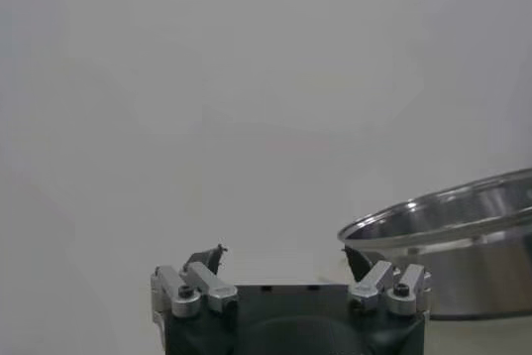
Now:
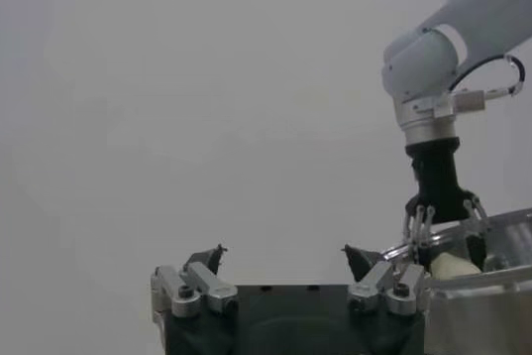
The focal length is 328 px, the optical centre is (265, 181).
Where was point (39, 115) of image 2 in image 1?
[0, 81]
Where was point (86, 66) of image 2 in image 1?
[51, 29]
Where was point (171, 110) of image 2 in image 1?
[145, 78]
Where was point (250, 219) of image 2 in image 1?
[228, 190]
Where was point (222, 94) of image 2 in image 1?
[198, 62]
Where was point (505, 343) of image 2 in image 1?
[472, 293]
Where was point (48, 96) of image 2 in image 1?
[9, 61]
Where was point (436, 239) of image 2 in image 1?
[412, 206]
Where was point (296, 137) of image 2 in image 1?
[275, 107]
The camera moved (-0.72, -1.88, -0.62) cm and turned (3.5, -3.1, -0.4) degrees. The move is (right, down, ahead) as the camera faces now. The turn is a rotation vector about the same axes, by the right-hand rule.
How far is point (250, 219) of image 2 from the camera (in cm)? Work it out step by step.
Match in image 1: (228, 190)
Lens distortion: small
Without the rotation = (228, 190) rotated by (-3.5, 3.1, 0.4) degrees = (246, 210)
Disparity in y = 210 - 219 = -9 px, too small to triangulate
Estimated depth ~ 63.5 cm
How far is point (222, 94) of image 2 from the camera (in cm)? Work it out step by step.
Match in image 1: (198, 62)
Lens distortion: small
Without the rotation = (198, 62) rotated by (-3.5, 3.1, 0.4) degrees = (218, 85)
Disparity in y = 85 - 94 = -9 px, too small to triangulate
Estimated depth ~ 65.3 cm
